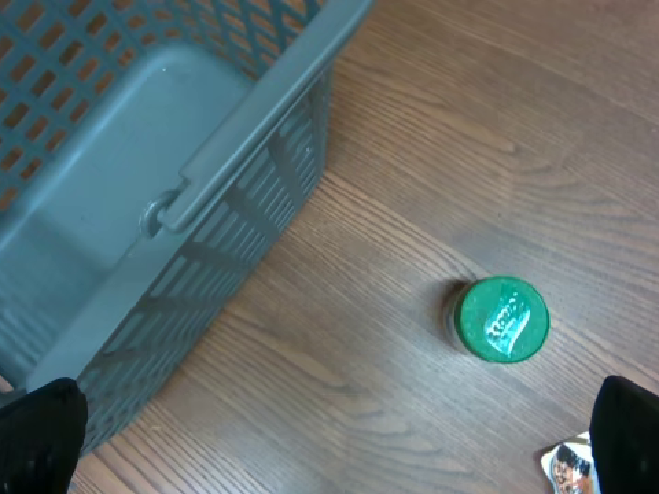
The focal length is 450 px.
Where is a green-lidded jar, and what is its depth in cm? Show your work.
Pixel: (497, 321)
Edge pixels: (487, 360), (508, 277)
Size in pixels = sqrt((508 - 487)^2 + (360 - 277)^2) = 86 px
True size: about 6.5 cm
Distance from the camera = focal length * true size / size in pixels = 450 * 6.5 / 86 = 34.0 cm
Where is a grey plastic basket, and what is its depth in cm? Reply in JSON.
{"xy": [105, 131], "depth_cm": 44.4}
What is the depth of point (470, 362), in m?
0.409
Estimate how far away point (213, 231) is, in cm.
25.3
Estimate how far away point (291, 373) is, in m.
0.423
